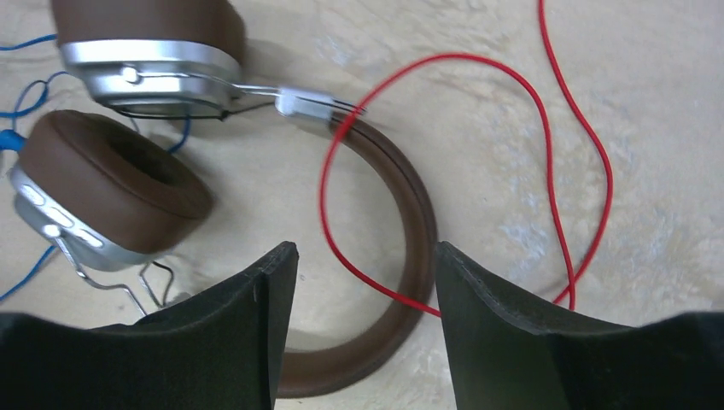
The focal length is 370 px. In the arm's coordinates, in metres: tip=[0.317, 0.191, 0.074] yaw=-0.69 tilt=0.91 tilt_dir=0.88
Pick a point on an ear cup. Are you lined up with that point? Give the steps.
Ear cup: at (119, 183)
Going straight down, the gripper lands at: (366, 239)
Offset right in the image ~ -0.096 m
Offset up in the image ~ 0.027 m
Image right, in the arm's axes = (cos(yaw), sin(yaw)) = (cos(-0.69), sin(-0.69)) = (0.771, -0.637)
Image up, in the arm's axes = (-sin(yaw), cos(yaw)) = (0.637, 0.771)
Move = offset right * image right + offset up * image up = -0.096 * (0.771, -0.637) + 0.027 * (0.637, 0.771) = (-0.057, 0.082) m
New position = tip + move = (0.317, 0.191) + (-0.057, 0.082) = (0.260, 0.273) m
Length of the move = sqrt((-0.057)**2 + 0.082**2) = 0.100 m
Lined up (within 0.02 m)? 0.100 >= 0.02, so no
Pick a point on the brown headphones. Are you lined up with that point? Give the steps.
Brown headphones: at (152, 51)
Going straight down, the gripper lands at: (366, 239)
Offset right in the image ~ -0.085 m
Offset up in the image ~ 0.079 m
Image right, in the arm's axes = (cos(yaw), sin(yaw)) = (cos(-0.69), sin(-0.69)) = (0.771, -0.637)
Image up, in the arm's axes = (-sin(yaw), cos(yaw)) = (0.637, 0.771)
Move = offset right * image right + offset up * image up = -0.085 * (0.771, -0.637) + 0.079 * (0.637, 0.771) = (-0.015, 0.115) m
New position = tip + move = (0.317, 0.191) + (-0.015, 0.115) = (0.302, 0.306) m
Length of the move = sqrt((-0.015)**2 + 0.115**2) = 0.116 m
Lined up (within 0.02 m)? 0.116 >= 0.02, so no
